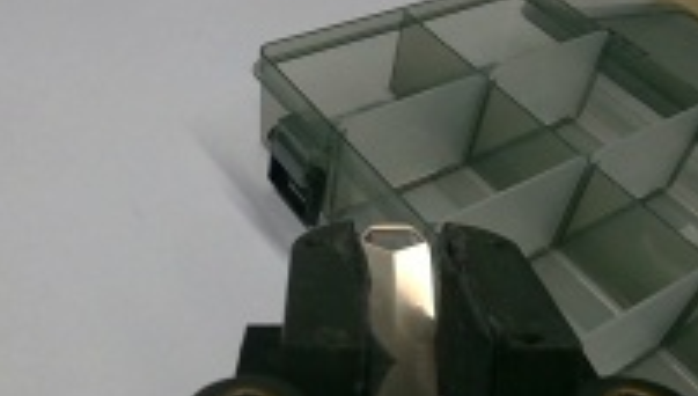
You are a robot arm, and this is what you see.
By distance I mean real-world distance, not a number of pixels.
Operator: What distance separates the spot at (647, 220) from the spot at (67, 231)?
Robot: 18.3 centimeters.
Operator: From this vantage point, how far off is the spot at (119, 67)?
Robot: 31.1 centimeters.
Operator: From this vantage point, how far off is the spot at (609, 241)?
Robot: 24.2 centimeters.
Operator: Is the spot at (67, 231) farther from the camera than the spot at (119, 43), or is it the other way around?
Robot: The spot at (119, 43).
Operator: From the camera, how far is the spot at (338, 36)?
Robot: 27.7 centimeters.
